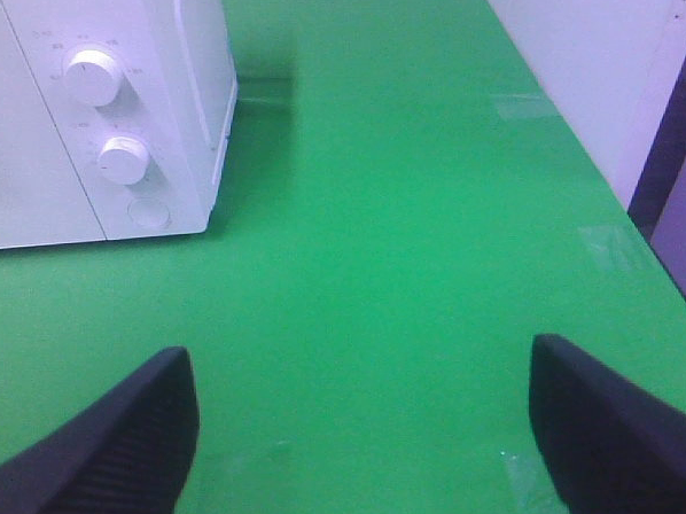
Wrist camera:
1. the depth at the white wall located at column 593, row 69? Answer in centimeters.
about 58.7 cm
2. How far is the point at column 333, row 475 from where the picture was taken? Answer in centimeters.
about 37.9 cm
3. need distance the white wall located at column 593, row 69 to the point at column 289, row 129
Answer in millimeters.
about 335 mm
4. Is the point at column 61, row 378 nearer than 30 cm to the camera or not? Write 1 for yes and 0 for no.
0
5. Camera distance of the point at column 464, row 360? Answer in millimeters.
about 437 mm
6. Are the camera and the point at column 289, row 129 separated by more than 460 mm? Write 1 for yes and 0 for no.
1
